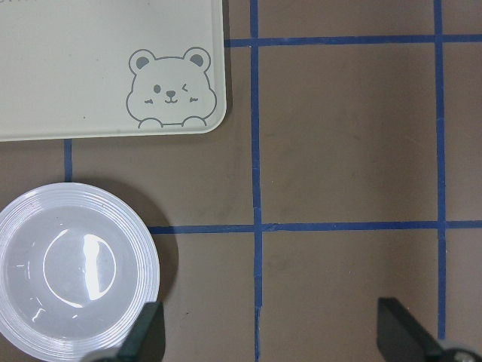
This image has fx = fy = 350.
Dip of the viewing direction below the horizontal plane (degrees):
89
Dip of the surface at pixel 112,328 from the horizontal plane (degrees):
20
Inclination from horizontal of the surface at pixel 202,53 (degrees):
0
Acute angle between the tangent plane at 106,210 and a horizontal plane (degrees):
15
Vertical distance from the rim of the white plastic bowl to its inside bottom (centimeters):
2.6
